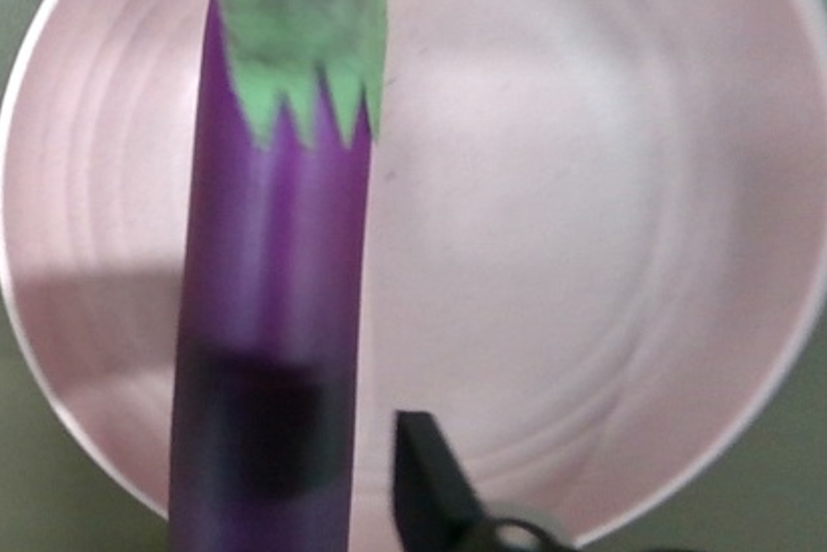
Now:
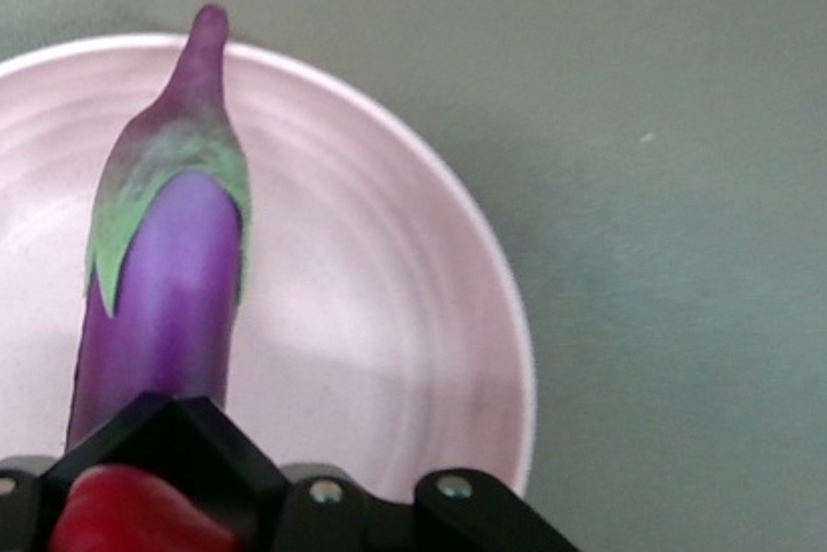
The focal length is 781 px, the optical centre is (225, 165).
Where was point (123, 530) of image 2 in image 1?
on the gripper
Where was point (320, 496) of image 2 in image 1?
on the gripper
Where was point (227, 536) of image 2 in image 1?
on the gripper
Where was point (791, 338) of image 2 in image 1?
out of view
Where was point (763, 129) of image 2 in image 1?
out of view
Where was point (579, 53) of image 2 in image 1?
out of view
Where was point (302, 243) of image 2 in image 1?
out of view
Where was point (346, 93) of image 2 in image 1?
out of view
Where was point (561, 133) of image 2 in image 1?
out of view
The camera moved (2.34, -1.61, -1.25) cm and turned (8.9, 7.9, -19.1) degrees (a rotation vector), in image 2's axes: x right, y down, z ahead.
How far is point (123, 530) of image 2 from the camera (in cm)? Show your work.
In image 1: it moves with the camera, so can't triangulate
Estimated depth ≈ 9.7 cm
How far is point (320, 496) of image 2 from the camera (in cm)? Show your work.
In image 1: it moves with the camera, so can't triangulate
Estimated depth ≈ 11.1 cm
